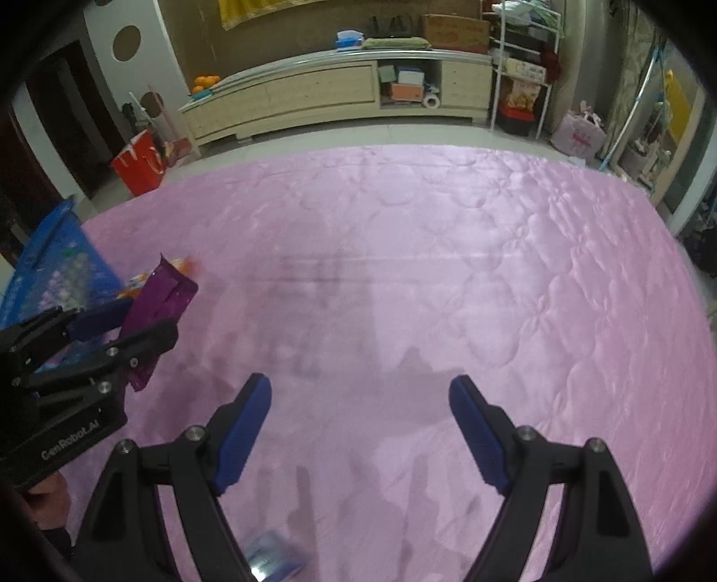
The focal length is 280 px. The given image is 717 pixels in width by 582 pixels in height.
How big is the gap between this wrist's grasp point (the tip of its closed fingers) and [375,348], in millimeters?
49

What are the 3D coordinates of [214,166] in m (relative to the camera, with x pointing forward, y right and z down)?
(1.206, -0.787, -0.754)

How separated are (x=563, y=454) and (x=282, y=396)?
0.158 meters

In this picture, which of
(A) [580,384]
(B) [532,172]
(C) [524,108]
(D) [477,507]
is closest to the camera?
(D) [477,507]

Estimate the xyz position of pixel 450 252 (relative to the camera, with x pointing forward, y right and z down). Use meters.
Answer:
(0.210, 0.073, -0.042)

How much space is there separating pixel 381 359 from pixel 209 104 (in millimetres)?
1644

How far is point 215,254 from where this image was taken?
0.241m

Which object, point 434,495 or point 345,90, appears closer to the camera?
point 434,495

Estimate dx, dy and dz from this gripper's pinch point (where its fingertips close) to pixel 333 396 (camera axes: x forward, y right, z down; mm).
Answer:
(35, -17, 21)

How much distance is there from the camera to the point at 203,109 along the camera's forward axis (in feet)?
3.443

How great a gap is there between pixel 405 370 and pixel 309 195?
0.656 ft

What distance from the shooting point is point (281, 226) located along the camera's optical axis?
246mm

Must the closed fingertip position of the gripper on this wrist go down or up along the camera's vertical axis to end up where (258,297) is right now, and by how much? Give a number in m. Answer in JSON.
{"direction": "up", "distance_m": 0.042}

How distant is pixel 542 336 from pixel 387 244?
142 mm

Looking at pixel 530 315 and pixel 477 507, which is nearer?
pixel 477 507

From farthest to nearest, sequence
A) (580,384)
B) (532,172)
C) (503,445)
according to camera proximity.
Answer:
1. (532,172)
2. (580,384)
3. (503,445)

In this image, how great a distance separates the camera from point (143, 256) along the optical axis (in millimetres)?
262

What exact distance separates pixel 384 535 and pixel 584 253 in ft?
0.929

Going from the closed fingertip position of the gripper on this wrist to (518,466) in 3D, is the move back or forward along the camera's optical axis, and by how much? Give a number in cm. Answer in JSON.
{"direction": "back", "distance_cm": 7.0}

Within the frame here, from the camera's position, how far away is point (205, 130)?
1174 millimetres

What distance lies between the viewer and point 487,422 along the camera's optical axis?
0.259ft

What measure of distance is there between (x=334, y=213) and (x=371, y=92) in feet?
4.169

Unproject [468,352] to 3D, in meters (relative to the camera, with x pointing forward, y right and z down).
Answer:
(0.168, 0.072, 0.031)

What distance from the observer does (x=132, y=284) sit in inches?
8.06

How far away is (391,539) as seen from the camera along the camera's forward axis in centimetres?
11.5

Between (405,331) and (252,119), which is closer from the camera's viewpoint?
(405,331)

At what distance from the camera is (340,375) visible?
0.171 metres
